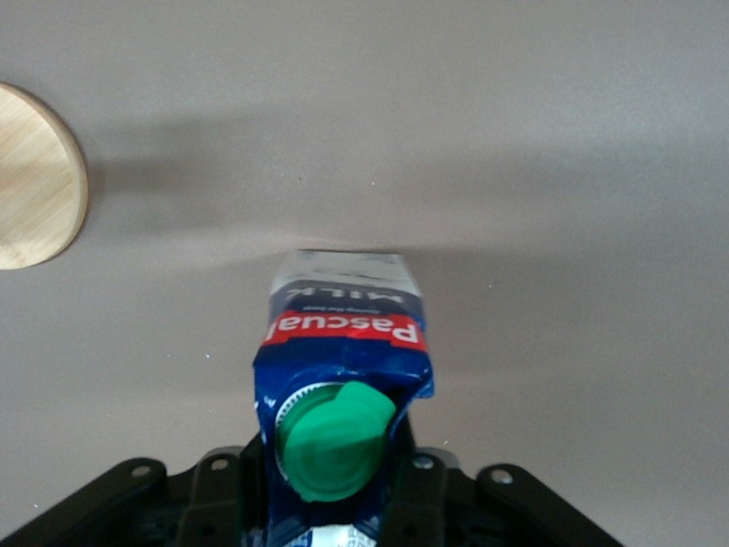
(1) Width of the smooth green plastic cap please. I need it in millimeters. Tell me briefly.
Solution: About 29 millimetres.
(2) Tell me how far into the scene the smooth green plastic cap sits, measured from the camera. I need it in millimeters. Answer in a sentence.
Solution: That's 113 millimetres.
